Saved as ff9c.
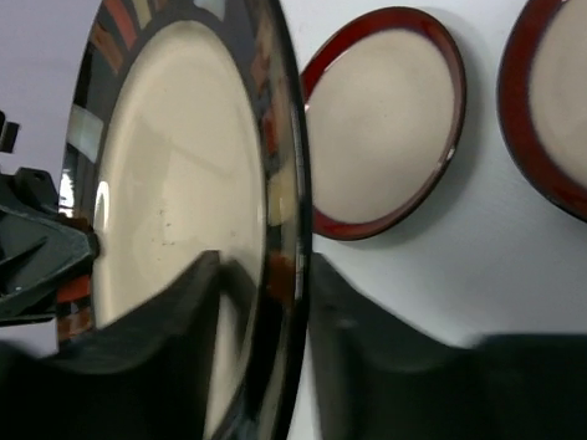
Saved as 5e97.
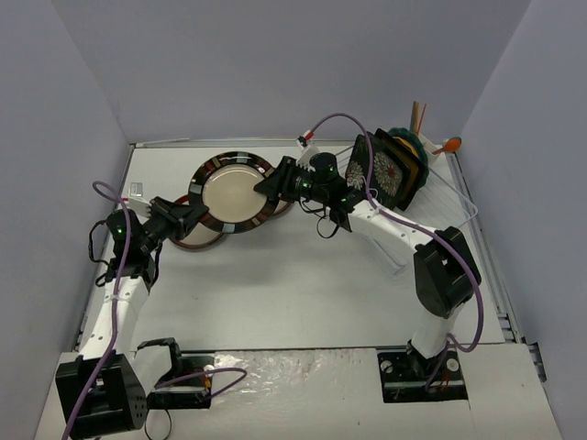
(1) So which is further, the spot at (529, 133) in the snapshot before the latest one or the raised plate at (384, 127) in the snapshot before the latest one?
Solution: The raised plate at (384, 127) in the snapshot before the latest one.
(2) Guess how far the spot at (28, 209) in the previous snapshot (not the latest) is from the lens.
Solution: About 26.7 cm.
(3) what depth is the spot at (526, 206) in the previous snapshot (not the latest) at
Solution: About 32.1 cm.
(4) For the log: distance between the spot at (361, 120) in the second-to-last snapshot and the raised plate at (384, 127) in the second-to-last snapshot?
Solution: About 3.0 cm.
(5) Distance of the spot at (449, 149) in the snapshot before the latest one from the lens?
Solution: About 35.5 cm.
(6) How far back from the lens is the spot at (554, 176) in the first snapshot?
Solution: About 29.9 cm.
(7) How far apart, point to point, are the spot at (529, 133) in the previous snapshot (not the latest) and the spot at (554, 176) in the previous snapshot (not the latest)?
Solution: About 3.3 cm.
